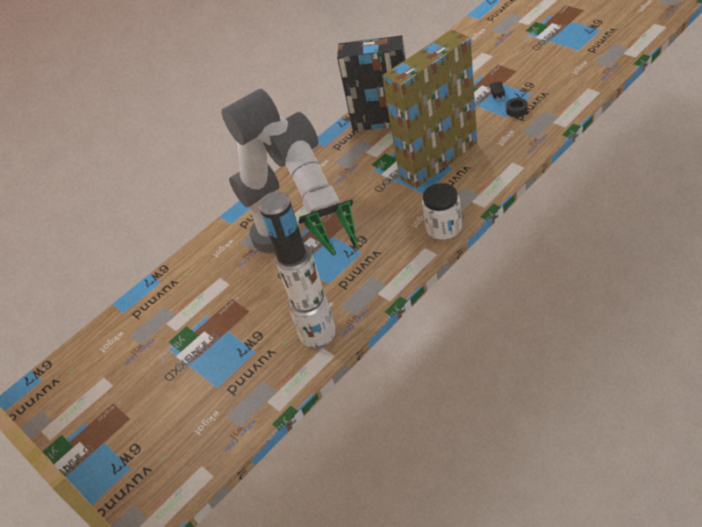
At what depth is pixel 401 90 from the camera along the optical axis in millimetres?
1592

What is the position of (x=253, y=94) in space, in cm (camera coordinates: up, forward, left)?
(29.8, 139.0, 17.2)

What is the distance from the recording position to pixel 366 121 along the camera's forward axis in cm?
194.4

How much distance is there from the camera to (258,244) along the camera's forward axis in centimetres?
172.2

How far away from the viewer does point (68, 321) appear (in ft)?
8.437

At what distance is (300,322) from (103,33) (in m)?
2.835

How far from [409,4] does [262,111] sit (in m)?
2.340

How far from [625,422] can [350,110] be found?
3.444 ft

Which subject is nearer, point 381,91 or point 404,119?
point 404,119

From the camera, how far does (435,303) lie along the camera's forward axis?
2.366 meters

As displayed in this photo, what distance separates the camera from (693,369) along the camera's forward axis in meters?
2.076

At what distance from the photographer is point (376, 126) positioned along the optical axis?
195.3cm

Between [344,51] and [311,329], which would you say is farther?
[344,51]

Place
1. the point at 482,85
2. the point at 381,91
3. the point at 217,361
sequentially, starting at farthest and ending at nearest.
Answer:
1. the point at 482,85
2. the point at 381,91
3. the point at 217,361

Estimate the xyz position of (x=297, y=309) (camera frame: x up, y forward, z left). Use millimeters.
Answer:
(-86, 1470, 99)

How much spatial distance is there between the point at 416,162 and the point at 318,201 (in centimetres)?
43.0

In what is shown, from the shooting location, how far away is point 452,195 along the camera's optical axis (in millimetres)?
1616
